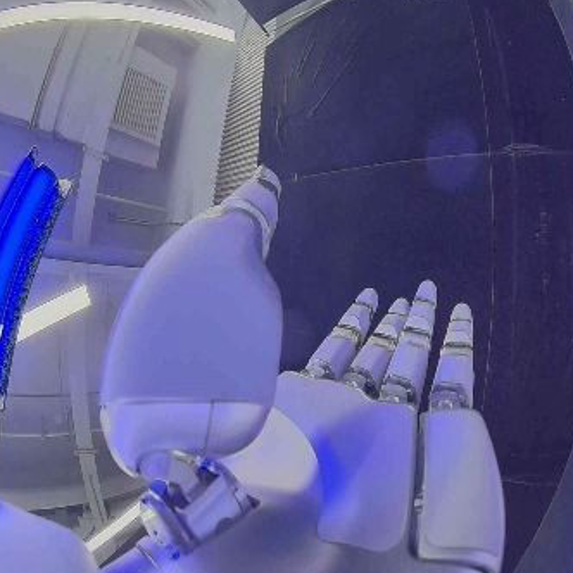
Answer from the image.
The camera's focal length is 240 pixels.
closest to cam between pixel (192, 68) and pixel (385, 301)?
pixel (385, 301)

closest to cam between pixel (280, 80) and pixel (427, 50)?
pixel (427, 50)

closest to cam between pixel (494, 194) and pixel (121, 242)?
pixel (494, 194)

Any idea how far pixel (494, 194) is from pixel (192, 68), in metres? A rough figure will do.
2.30 meters

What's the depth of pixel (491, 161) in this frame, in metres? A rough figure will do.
0.46 meters

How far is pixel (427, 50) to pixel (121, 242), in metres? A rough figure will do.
2.04 meters

